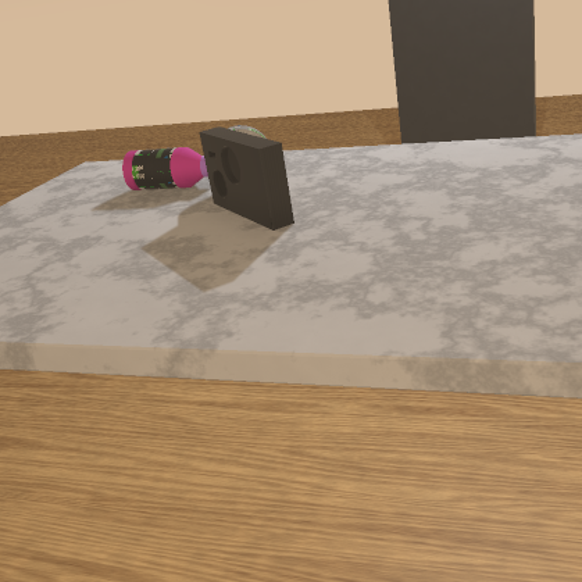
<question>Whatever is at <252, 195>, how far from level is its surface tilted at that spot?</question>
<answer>90 deg</answer>
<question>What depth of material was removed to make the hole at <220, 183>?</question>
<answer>0.014 m</answer>
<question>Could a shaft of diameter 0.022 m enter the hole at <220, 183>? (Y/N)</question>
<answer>Y</answer>
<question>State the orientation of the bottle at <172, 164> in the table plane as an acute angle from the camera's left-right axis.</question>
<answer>18 deg</answer>
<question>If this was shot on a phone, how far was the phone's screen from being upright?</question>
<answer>25 deg</answer>
